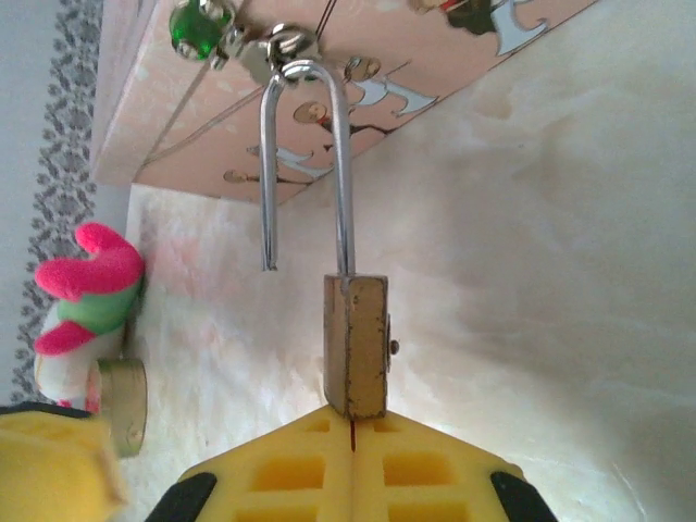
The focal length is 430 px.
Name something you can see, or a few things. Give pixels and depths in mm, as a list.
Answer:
- plush toy (92, 288): 402 mm
- pink tin (151, 109): 129 mm

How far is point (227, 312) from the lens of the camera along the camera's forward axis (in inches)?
10.45

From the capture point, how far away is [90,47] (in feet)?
1.925

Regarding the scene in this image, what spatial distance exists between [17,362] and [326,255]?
0.602 metres

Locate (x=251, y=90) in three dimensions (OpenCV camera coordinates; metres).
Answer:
(-0.028, -0.051, 0.124)

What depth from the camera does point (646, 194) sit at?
0.296 ft

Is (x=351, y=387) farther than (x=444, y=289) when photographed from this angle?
No

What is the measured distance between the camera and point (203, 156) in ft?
0.535

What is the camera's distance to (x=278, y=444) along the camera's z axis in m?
0.073

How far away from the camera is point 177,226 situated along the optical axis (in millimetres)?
376

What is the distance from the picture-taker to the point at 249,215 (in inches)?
9.99

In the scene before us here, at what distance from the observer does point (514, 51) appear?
119mm

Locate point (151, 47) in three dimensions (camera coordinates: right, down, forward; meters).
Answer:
(-0.048, -0.053, 0.103)

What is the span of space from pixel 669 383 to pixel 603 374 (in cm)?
1.2

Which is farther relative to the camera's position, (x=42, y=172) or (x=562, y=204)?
(x=42, y=172)

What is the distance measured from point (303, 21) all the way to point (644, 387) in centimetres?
10.8

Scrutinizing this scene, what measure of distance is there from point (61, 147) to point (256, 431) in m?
0.556

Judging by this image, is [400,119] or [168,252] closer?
[400,119]
